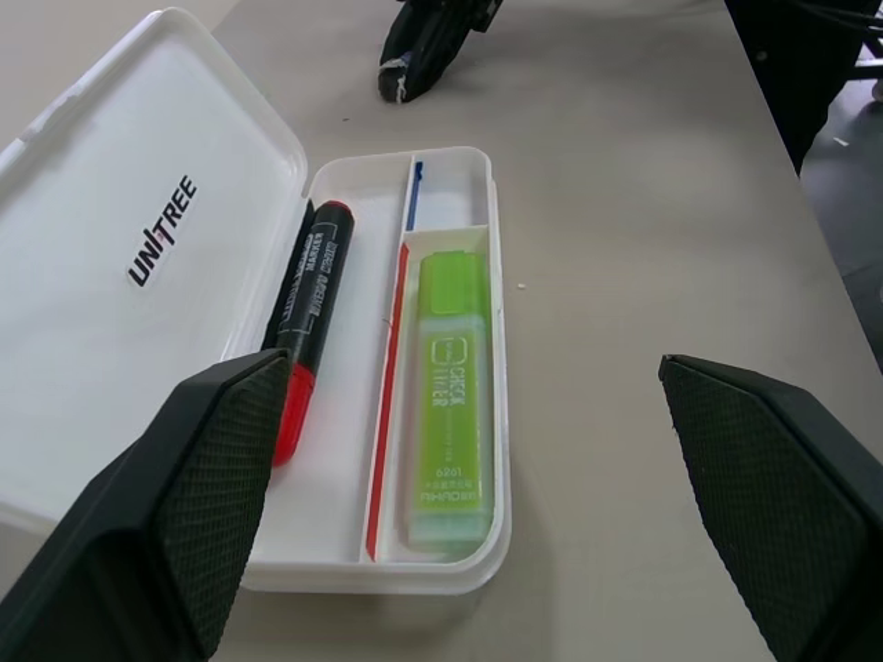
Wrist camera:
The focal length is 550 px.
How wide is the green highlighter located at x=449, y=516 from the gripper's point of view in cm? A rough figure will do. 2
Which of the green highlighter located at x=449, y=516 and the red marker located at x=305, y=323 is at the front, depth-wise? green highlighter
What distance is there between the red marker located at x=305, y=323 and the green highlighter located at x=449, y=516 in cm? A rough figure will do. 8
